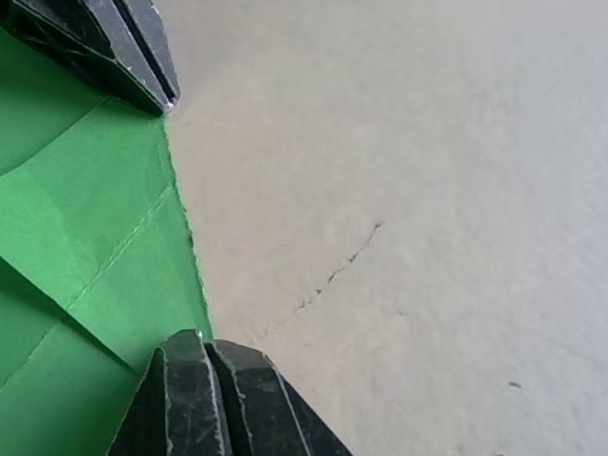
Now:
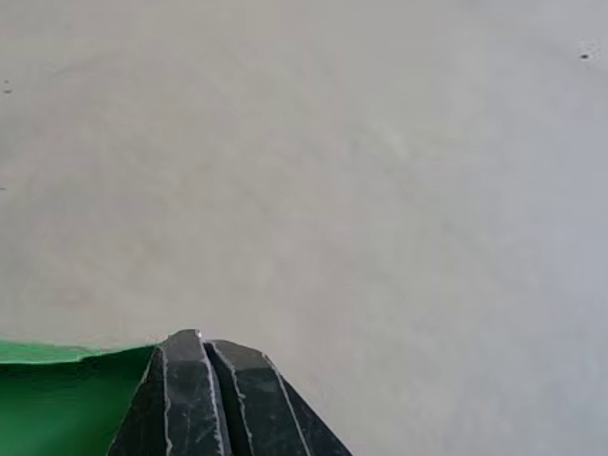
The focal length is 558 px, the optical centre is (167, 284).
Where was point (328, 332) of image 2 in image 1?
[285, 70]
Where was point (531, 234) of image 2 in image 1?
[465, 11]
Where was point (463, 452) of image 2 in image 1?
[385, 153]
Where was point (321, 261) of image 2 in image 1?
[284, 20]
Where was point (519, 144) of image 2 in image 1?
out of view
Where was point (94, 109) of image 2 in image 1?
out of view
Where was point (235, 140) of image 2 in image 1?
out of view
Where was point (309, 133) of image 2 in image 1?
out of view
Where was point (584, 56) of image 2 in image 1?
out of view
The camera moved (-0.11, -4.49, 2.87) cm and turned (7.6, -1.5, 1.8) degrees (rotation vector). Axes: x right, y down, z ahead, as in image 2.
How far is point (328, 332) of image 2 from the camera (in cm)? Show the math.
Same point in image 1: (285, 70)
Lens distortion: small
Corrected for the turn = (285, 70) rotated by (-7.6, 1.5, -1.8) degrees = (290, 147)
Disparity in y = 147 - 332 = -185 px
Pixels from centre = 147 - 284 = -137 px
Depth = (focal length * move down - pixels from centre * move ahead) / disparity = (558 * (-4.49) - (-137) * 2.87) / (-185) = (-2505.42 - (-393.19)) / (-185) = -2112.23 / (-185) = 11.4 cm
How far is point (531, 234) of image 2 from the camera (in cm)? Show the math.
Same point in image 1: (465, 11)
Lens distortion: too large to triangulate
Estimated depth ≈ 12.7 cm
